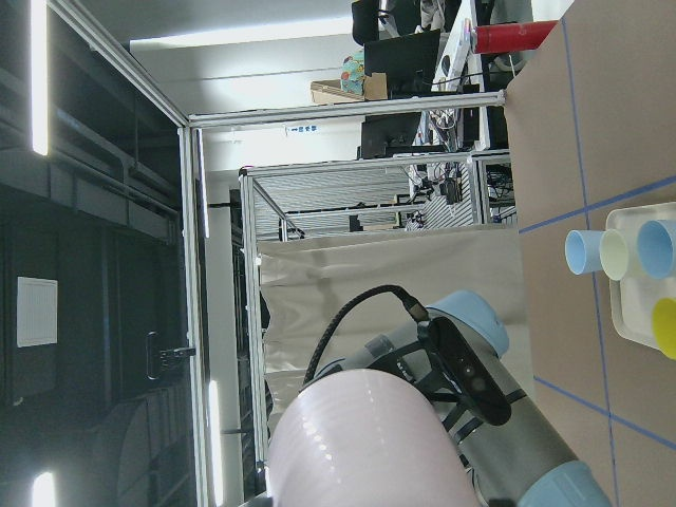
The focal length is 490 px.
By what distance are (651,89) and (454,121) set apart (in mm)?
1495

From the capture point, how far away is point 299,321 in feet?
6.382

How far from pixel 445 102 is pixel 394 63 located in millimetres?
865

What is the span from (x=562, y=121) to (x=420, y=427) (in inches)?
39.54

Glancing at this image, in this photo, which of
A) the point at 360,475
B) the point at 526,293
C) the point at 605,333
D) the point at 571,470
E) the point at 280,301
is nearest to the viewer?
the point at 360,475

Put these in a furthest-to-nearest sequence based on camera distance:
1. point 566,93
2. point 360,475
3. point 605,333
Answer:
point 566,93 > point 605,333 > point 360,475

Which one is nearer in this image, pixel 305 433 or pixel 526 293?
pixel 305 433

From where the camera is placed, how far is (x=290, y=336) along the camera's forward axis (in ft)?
6.357

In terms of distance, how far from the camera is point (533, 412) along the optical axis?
1.338 ft

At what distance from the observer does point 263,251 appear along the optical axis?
6.405ft

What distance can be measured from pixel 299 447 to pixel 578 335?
39.15 inches

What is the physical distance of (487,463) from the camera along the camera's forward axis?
391 mm

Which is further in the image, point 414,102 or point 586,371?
point 414,102

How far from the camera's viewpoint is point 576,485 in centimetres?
35.8

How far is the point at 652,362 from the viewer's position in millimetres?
778

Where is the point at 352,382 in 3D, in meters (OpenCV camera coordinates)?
(0.006, 0.060, 0.225)

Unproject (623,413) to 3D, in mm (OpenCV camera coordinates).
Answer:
(512, 291, 876)

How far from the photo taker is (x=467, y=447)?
1.330ft

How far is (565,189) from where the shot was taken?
3.419 ft

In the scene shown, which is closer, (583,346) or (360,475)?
(360,475)

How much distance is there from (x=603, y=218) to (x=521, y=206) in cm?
42.7

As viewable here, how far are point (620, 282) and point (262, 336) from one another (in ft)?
4.570

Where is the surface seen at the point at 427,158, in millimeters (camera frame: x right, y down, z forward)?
(374, -395, 2075)
